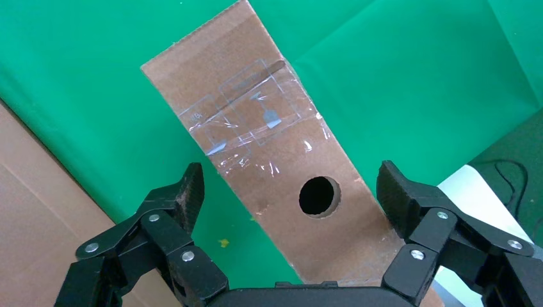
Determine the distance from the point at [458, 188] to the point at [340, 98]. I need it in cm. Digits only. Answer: 24.6
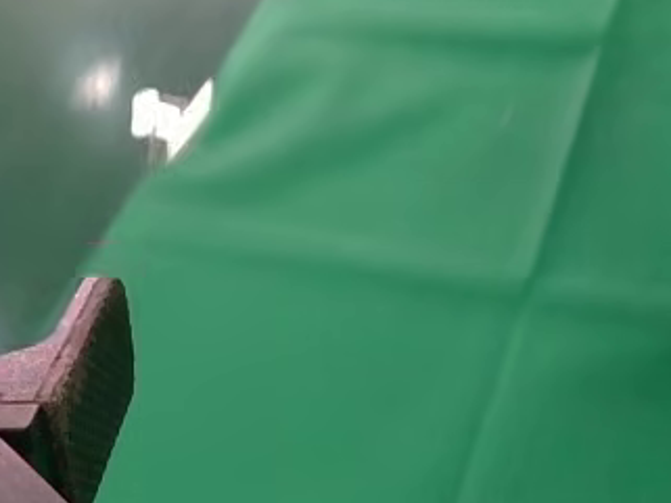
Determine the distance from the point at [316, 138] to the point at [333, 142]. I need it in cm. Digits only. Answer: 1.5
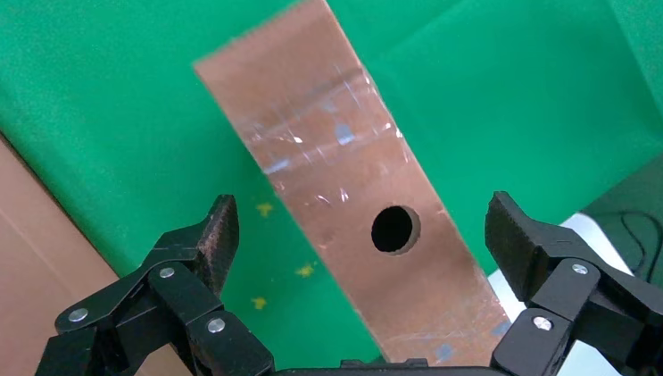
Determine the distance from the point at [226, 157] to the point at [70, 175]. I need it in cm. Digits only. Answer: 13.7
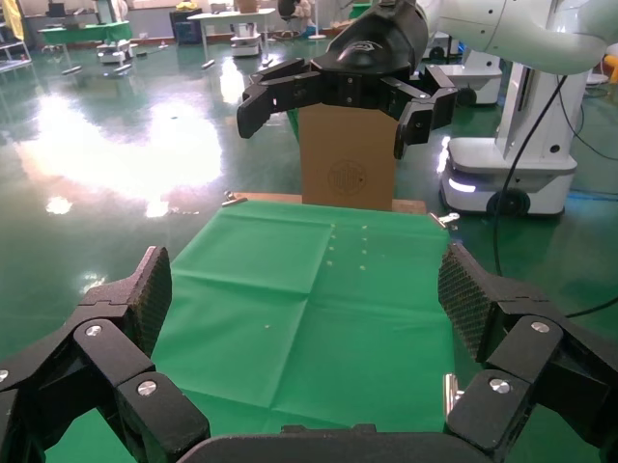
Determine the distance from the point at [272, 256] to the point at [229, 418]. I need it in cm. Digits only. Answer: 40.5
